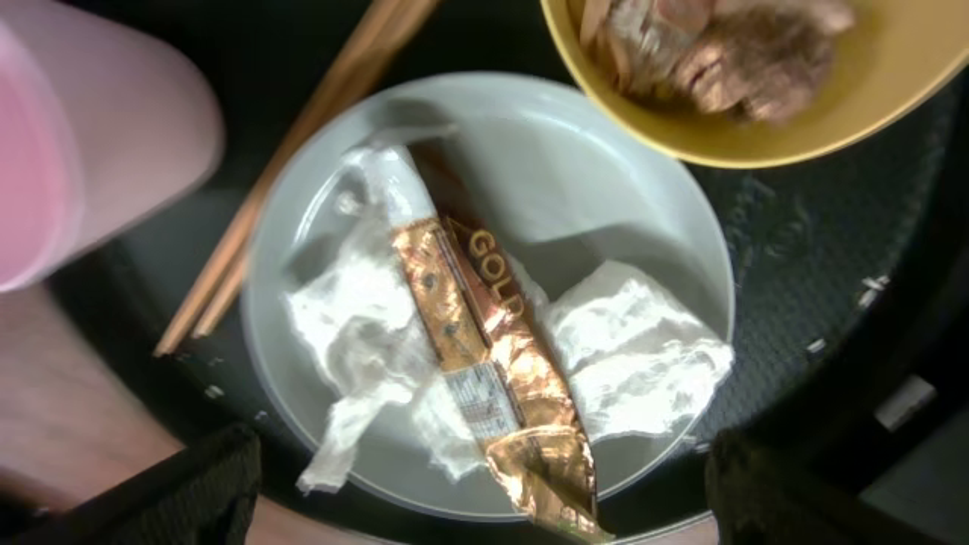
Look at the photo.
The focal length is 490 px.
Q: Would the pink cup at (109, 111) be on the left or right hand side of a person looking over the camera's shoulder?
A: left
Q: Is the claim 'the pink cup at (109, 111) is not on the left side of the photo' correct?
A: no
